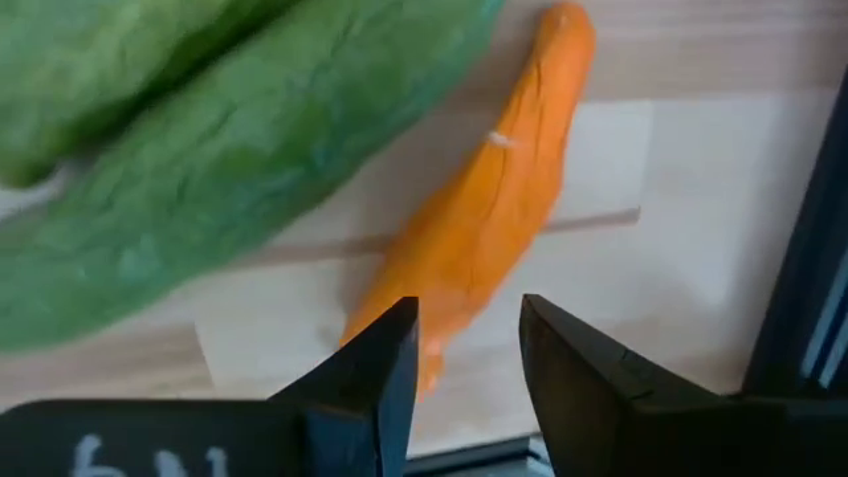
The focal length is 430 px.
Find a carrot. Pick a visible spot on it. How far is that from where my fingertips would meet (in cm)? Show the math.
Where the fingertips would meet: pixel (471, 314), depth ≈ 10.9 cm
Carrot: pixel (484, 225), depth ≈ 12.3 cm
Forward = object depth - fingertip depth = 12.3 - 10.9 = 1.4 cm
Right of the fingertips ≈ 0.5 cm
Down from the fingertips ≈ -2.3 cm
Total distance = √(forward² + right² + down²) = √(1.4² + 0.5² + (-2.3)²) = 2.7 cm
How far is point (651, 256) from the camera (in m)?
0.17
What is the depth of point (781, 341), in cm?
20.0
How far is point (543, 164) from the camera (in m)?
0.12
